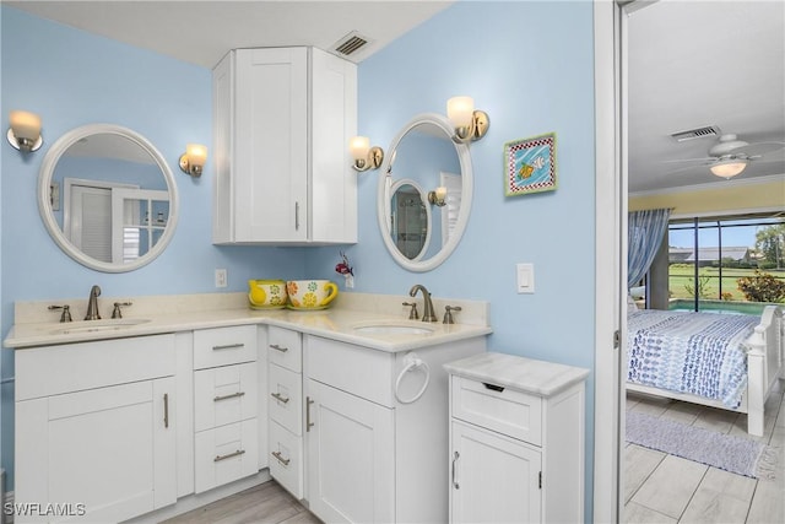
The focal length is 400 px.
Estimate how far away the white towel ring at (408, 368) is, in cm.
144.8
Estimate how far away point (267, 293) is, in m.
2.557
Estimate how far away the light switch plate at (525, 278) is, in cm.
166.3
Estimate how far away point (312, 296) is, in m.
2.506
